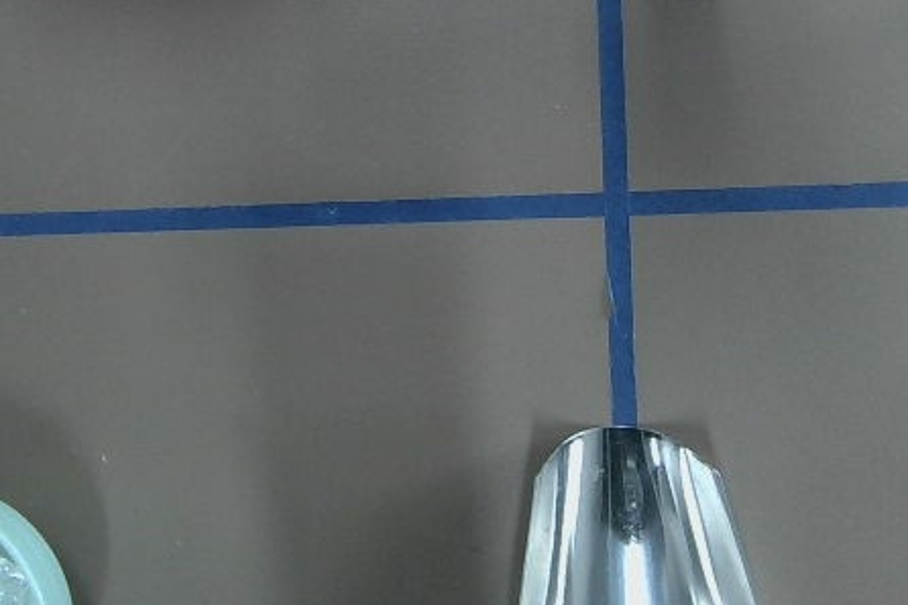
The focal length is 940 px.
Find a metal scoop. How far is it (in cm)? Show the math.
Position in the image: (634, 569)
Endpoints: (526, 550), (740, 550)
Size in pixels = 740 − 526 = 214 px
Real size ≈ 8.1 cm
Depth = focal length × real size / size in pixels = 940 × 8.1 / 214 = 35.6 cm
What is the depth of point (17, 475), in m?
0.409
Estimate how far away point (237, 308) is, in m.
0.403
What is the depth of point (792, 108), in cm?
38.2
